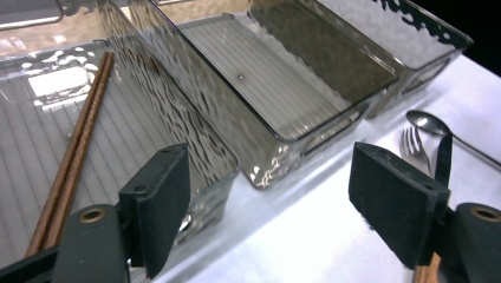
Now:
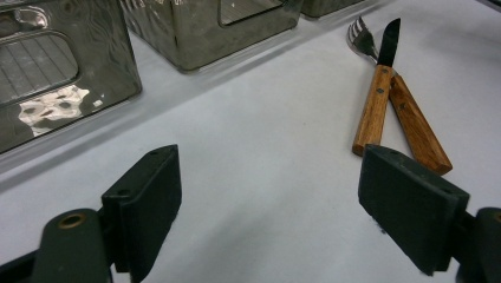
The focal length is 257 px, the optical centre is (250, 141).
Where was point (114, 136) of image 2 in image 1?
[202, 268]
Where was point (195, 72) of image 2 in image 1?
[267, 187]
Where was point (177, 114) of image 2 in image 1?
[256, 244]
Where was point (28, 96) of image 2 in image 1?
hidden
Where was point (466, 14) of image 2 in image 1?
out of view
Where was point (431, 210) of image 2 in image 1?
on the gripper
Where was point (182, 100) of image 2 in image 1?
[258, 225]
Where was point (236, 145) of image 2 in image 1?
out of view
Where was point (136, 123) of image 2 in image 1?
[220, 253]
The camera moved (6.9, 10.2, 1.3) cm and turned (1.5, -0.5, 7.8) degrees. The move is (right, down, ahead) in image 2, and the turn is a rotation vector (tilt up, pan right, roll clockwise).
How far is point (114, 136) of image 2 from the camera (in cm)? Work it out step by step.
Match in image 1: (202, 268)
Lens distortion: small
Corrected for the turn = (202, 268) rotated by (-1.5, 0.5, -7.8) degrees = (222, 282)
Disparity in y = 282 - 136 = 146 px
Pixels from centre = 282 - 141 = 141 px
Depth = (focal length * move down - pixels from centre * move ahead) / disparity = (257 * 10.2 - 141 * 1.3) / 146 = (2621.4 - 183.3) / 146 = 2438.1 / 146 = 16.7 cm
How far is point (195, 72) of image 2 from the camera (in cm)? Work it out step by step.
Match in image 1: (267, 187)
Lens distortion: small
Corrected for the turn = (267, 187) rotated by (-1.5, 0.5, -7.8) degrees = (276, 191)
Disparity in y = 191 - 72 = 119 px
Pixels from centre = 191 - 141 = 50 px
Depth = (focal length * move down - pixels from centre * move ahead) / disparity = (257 * 10.2 - 50 * 1.3) / 119 = (2621.4 - 65) / 119 = 2556.4 / 119 = 21.5 cm
